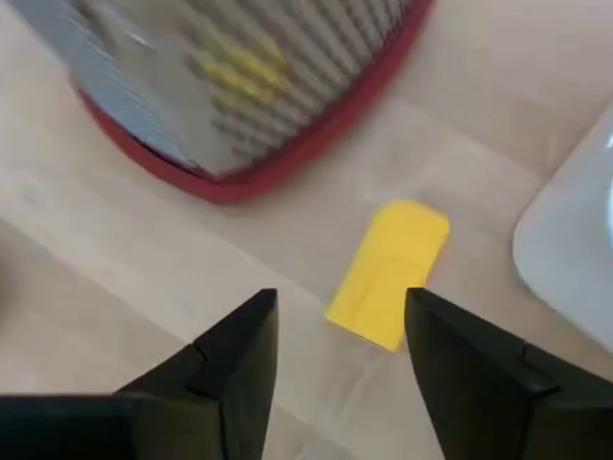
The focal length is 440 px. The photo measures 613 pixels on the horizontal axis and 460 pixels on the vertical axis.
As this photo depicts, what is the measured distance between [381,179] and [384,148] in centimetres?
1.5

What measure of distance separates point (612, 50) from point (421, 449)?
19.4cm

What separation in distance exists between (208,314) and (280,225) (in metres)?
0.049

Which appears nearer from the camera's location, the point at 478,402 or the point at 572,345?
the point at 478,402

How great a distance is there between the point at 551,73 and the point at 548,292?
99mm

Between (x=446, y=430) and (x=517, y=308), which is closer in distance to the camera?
(x=446, y=430)

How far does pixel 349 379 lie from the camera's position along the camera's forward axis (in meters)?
0.182

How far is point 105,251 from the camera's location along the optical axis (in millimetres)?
197

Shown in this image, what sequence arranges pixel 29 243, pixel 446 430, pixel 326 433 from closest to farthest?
pixel 446 430 → pixel 326 433 → pixel 29 243

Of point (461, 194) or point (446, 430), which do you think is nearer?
point (446, 430)

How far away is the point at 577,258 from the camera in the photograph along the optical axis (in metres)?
0.149

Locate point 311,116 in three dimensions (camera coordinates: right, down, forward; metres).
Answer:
(0.002, -0.048, 0.187)

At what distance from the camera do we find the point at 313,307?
7.39 inches

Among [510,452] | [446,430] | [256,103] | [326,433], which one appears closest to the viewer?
[510,452]

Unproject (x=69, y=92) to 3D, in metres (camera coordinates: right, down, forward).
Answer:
(-0.116, -0.067, 0.211)

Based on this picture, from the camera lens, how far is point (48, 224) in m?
0.200

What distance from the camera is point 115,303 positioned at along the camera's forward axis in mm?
192

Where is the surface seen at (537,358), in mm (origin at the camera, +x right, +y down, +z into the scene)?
(36, 20, 69)

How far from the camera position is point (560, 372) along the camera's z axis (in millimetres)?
65

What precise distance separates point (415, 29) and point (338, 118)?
0.056 meters

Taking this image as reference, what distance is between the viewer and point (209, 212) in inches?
7.76

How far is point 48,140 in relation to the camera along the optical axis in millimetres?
207

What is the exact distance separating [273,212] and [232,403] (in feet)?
0.450
